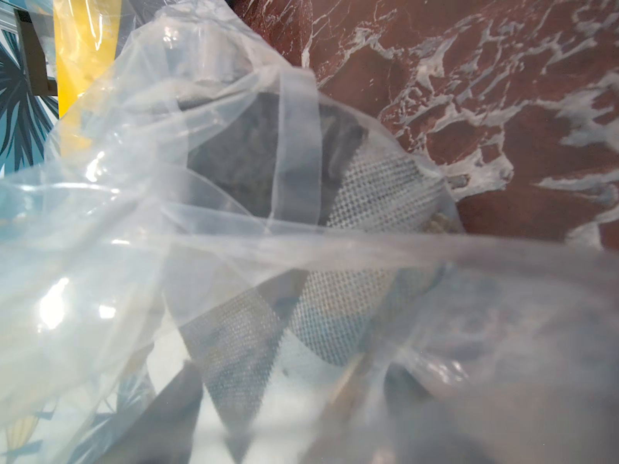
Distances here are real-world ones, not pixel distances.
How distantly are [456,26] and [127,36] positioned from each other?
27.6cm

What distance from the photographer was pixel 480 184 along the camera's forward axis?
132mm

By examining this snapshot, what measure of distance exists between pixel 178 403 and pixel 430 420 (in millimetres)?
72

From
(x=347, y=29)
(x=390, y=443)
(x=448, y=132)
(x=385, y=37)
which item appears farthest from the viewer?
(x=347, y=29)

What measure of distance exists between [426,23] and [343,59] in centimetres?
6.3

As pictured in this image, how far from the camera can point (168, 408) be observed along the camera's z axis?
73mm

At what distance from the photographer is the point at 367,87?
18.3cm

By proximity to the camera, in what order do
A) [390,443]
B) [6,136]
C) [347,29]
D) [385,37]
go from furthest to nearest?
[6,136]
[347,29]
[385,37]
[390,443]

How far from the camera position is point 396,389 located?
90mm

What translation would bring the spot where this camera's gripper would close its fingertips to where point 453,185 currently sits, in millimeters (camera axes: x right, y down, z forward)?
(80, -72, 45)

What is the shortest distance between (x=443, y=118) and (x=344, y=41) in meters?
0.107

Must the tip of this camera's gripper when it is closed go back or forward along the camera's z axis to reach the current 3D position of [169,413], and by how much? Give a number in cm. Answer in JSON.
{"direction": "back", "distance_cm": 2.3}

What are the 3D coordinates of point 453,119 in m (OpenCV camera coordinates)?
(0.075, -0.055, 0.142)

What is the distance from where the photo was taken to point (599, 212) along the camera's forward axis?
10.5cm

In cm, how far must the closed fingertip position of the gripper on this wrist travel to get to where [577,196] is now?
12.7

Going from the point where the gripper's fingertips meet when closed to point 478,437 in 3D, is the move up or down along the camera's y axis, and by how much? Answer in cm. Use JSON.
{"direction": "down", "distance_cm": 2.7}

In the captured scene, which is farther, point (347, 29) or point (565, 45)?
point (347, 29)

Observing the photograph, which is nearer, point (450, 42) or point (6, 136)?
point (450, 42)

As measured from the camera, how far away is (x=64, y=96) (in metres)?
0.295

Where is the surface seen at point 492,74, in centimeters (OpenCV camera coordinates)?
(8.7, -7.0, 13.1)

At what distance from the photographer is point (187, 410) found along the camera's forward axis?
3.39 inches

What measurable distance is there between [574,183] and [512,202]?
2.0 cm

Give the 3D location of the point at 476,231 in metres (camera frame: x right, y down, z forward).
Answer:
(0.079, 0.000, 0.132)

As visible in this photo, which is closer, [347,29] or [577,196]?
[577,196]

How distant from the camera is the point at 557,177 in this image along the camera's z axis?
0.371 ft

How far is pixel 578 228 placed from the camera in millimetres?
108

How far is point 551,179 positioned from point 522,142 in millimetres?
19
